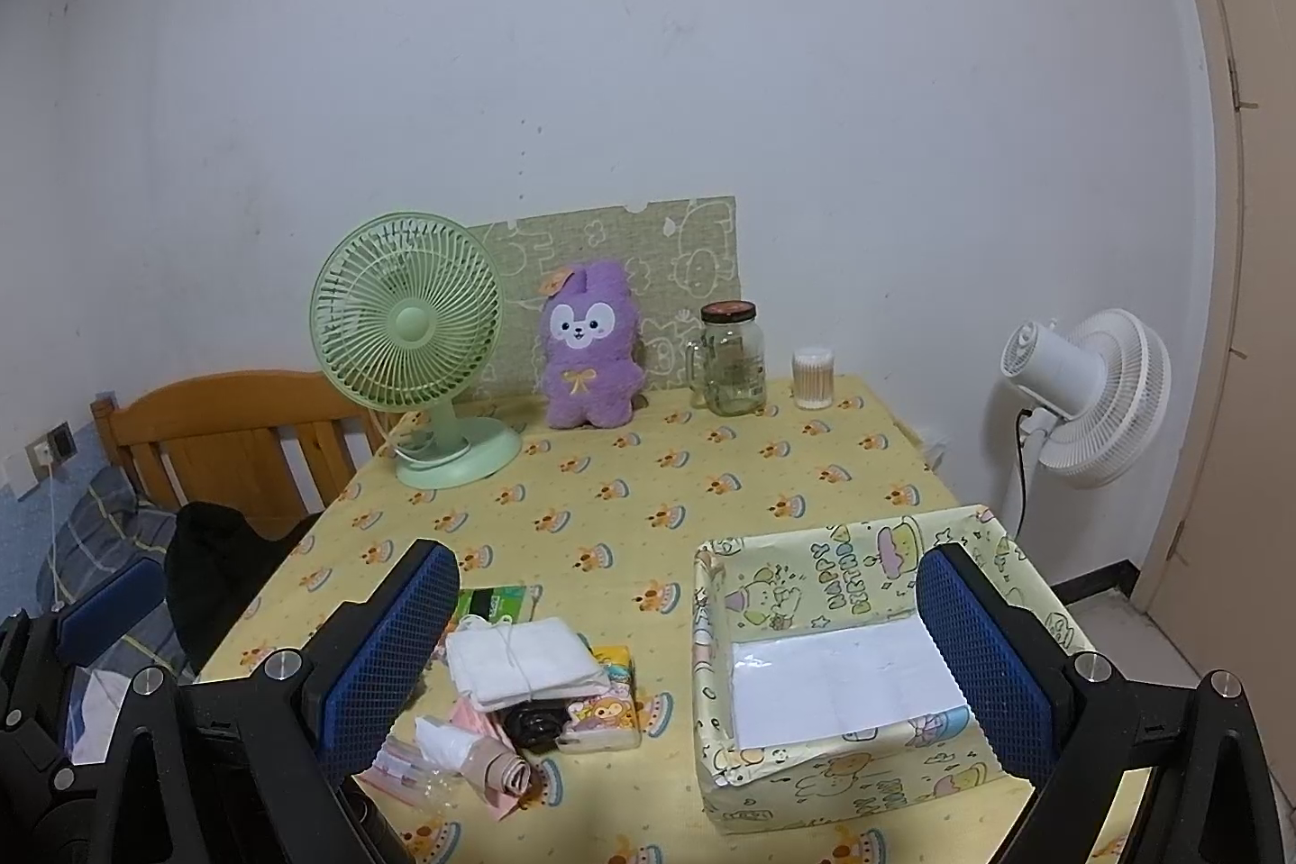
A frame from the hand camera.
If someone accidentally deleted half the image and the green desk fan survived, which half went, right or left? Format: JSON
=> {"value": "right"}
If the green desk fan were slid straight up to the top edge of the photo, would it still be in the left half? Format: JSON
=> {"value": "yes"}
